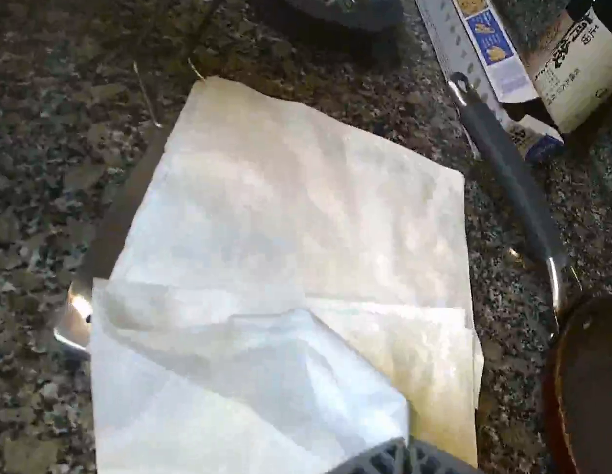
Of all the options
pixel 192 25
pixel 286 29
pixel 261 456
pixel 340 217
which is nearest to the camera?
pixel 261 456

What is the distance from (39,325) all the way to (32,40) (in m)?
0.199

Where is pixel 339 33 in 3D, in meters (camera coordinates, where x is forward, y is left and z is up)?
(0.396, -0.024, 0.164)

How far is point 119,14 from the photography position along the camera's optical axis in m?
0.357

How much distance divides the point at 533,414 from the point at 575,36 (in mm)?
335

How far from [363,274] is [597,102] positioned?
33.1 cm

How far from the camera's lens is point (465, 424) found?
0.208 meters

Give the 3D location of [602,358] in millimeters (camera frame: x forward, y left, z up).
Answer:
(299, -211, -83)

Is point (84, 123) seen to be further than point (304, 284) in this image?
Yes

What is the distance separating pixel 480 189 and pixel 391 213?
0.156 m

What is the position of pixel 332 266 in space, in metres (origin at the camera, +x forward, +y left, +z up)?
(0.233, -0.011, -0.013)

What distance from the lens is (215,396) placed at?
16.9 centimetres

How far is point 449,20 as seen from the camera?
468mm

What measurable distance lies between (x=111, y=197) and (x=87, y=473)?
5.53 inches

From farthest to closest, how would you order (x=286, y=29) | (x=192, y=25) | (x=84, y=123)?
1. (x=286, y=29)
2. (x=192, y=25)
3. (x=84, y=123)

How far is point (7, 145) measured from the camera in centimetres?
26.5

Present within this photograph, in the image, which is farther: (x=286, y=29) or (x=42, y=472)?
(x=286, y=29)

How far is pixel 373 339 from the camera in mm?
216

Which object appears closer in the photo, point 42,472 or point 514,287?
point 42,472

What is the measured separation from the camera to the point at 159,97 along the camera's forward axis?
1.054 ft

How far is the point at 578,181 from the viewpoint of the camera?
464mm

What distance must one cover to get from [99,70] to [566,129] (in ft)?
1.307

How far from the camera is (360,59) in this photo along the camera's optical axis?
43.2 cm
